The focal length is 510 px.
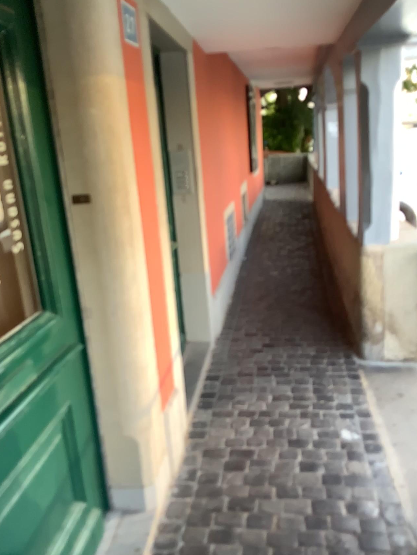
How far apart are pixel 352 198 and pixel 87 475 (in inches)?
88.1

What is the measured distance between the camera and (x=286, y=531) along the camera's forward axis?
6.26 ft

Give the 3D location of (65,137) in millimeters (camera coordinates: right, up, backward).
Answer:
(-462, 453, -1667)

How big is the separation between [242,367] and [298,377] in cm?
38

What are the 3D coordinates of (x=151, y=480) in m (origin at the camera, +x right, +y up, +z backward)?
(-0.23, -0.81, -2.05)

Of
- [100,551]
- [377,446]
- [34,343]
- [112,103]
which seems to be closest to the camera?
[34,343]

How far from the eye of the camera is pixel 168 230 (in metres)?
2.42

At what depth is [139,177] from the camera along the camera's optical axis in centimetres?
199

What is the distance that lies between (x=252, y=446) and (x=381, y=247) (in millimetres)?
1431

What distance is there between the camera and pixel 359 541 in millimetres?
1841

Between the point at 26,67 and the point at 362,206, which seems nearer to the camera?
the point at 26,67

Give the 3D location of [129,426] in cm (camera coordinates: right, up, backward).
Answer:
(-30, -57, -194)

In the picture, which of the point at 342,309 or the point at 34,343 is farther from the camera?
the point at 342,309

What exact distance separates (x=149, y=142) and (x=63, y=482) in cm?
131

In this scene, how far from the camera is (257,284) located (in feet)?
16.1

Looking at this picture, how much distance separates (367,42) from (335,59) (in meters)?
1.05

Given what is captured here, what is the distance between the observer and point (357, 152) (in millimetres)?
3053

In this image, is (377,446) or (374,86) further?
(374,86)

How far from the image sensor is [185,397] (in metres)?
2.96

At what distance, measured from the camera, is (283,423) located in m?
2.64

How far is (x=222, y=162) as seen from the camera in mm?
4780

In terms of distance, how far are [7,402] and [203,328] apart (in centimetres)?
243

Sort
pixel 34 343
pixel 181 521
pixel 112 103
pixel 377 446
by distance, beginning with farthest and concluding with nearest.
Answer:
1. pixel 377 446
2. pixel 181 521
3. pixel 112 103
4. pixel 34 343
